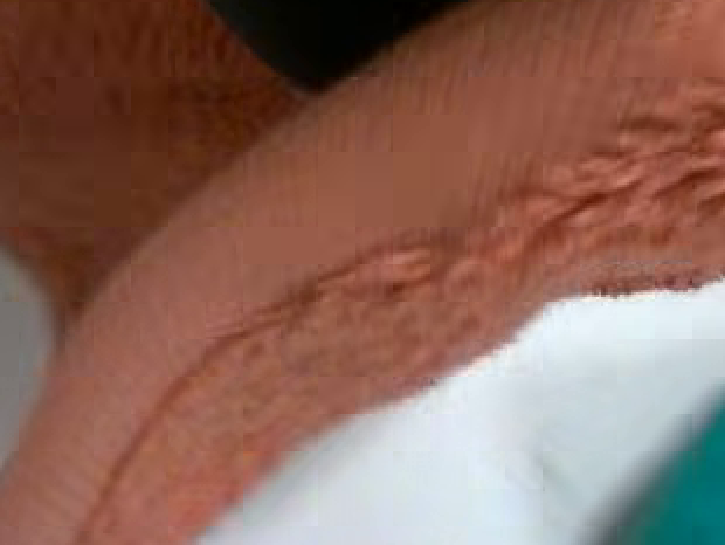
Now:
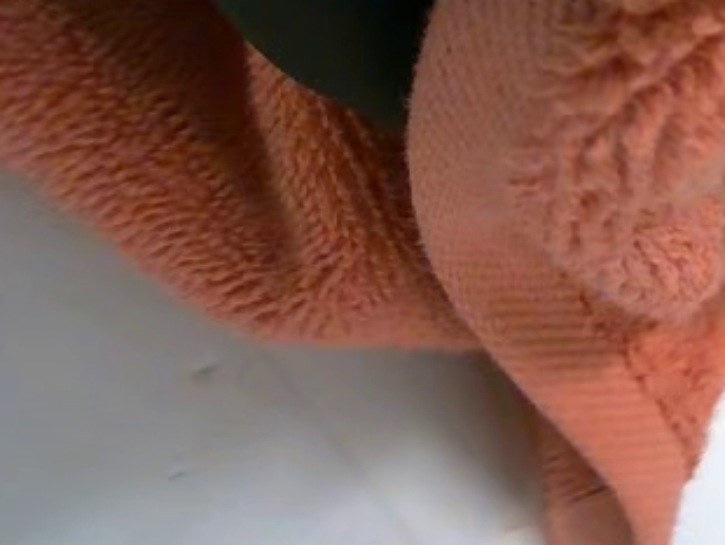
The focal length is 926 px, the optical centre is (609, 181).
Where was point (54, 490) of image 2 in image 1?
out of view
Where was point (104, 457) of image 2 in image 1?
out of view
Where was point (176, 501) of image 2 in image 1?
out of view
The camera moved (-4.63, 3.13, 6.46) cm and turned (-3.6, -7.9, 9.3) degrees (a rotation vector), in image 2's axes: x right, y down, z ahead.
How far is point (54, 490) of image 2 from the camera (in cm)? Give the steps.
In image 1: out of view, so can't triangulate
Estimated depth ~ 12.0 cm
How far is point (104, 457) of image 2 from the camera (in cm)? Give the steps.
In image 1: out of view, so can't triangulate
Estimated depth ~ 12.5 cm
